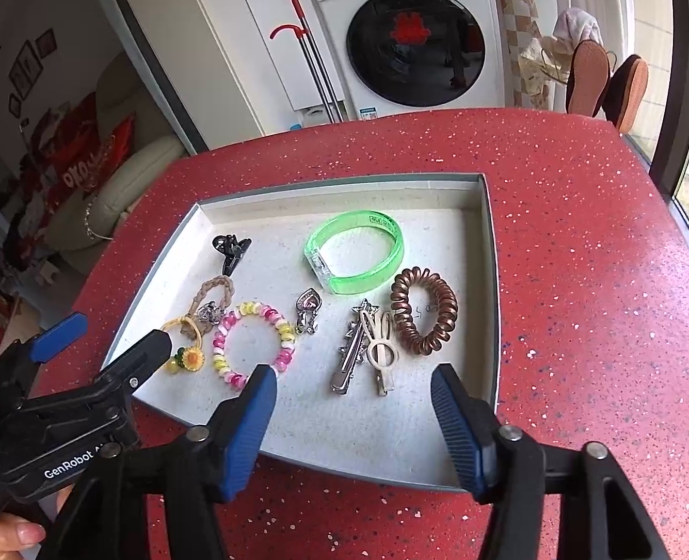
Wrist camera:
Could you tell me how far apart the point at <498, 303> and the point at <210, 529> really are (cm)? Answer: 15.3
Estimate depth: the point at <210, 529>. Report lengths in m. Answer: 0.043
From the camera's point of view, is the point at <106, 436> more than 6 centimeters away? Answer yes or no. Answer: yes
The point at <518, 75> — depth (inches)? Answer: 35.0
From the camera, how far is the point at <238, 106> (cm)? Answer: 93.9
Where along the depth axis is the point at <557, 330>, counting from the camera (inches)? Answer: 6.4
